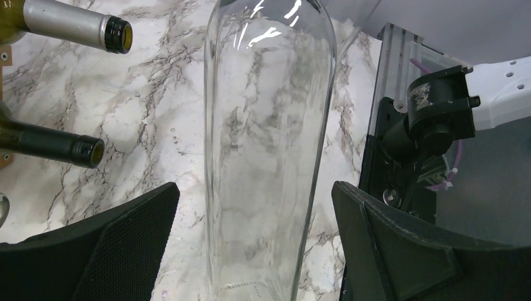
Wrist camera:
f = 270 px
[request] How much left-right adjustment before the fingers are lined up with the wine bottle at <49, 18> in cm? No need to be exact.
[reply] 16 to the left
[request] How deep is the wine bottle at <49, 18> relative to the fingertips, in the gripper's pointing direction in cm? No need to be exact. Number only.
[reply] 13
